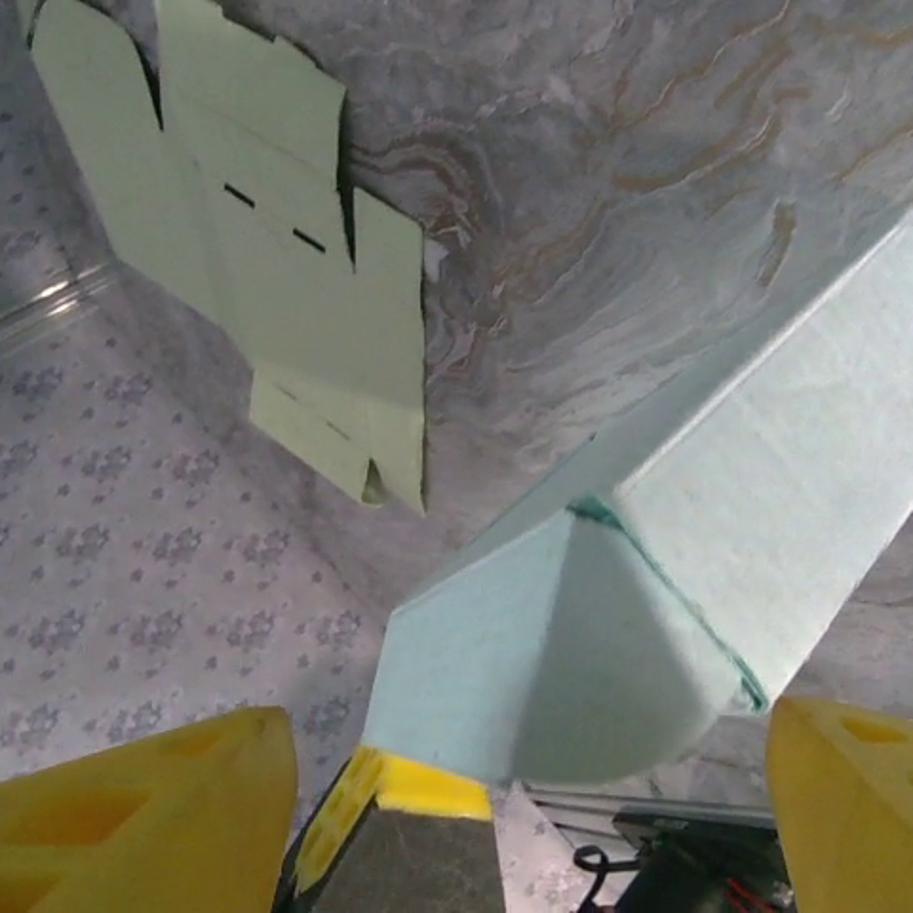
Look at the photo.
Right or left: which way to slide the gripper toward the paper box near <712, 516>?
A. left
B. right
B

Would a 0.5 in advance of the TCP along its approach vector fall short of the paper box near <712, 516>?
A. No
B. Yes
B

